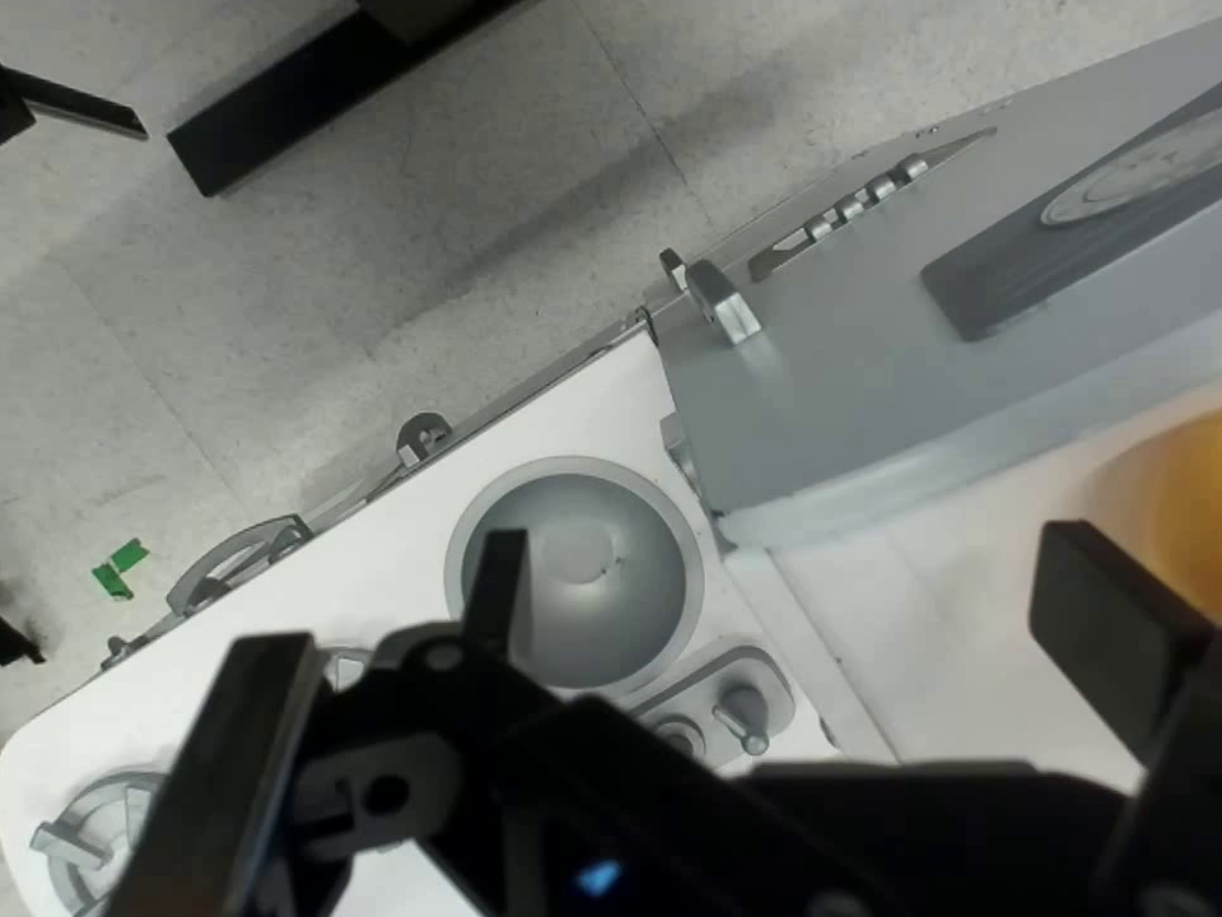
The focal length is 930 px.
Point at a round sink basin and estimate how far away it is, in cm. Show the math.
Location: (616, 571)
Edge pixels: (481, 493), (680, 649)
Size in pixels = sqrt((680 - 481)^2 + (649 - 493)^2) = 253 px
Physical size: about 16.7 cm
Distance from the camera = focal length * physical size / size in pixels = 930 * 16.7 / 253 = 61.4 cm
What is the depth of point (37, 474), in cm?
106.9
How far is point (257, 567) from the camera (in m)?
0.654
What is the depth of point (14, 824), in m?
0.645
